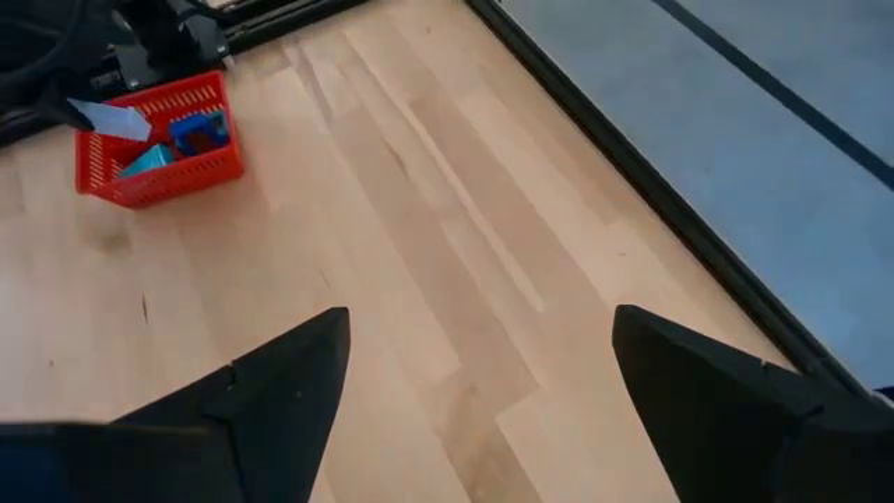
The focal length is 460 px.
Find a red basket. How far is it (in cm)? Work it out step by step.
Position in the image: (165, 104)
Edge pixels: (138, 92), (168, 198)
Size in pixels = sqrt((168 - 138)^2 + (198 - 92)^2) = 110 px
True size: about 11.8 cm
Distance from the camera = focal length * true size / size in pixels = 460 * 11.8 / 110 = 49.3 cm
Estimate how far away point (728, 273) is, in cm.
40.9
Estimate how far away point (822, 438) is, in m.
0.05
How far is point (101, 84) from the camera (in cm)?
54.2
